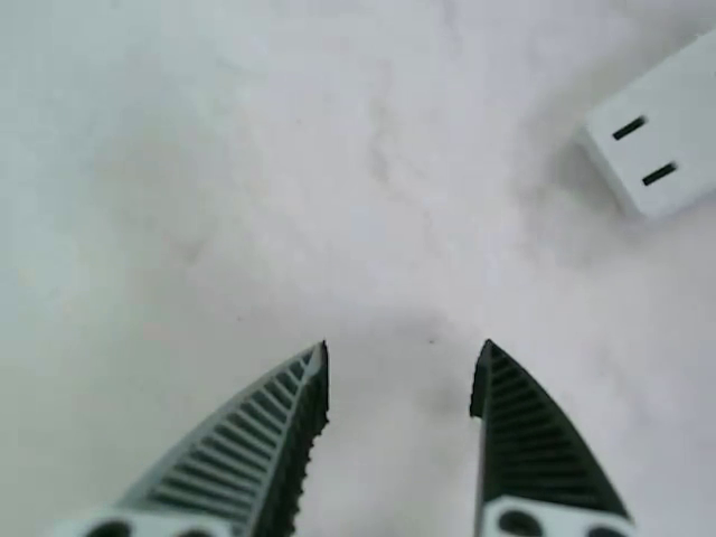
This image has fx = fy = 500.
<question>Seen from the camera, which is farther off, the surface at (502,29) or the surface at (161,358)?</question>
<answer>The surface at (161,358)</answer>
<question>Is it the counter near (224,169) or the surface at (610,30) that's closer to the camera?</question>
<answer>The surface at (610,30)</answer>
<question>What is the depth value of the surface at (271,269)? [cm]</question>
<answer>15.7 centimetres</answer>
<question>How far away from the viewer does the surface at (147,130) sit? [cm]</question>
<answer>16.9 centimetres</answer>
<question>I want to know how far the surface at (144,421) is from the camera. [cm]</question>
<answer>17.2 centimetres</answer>
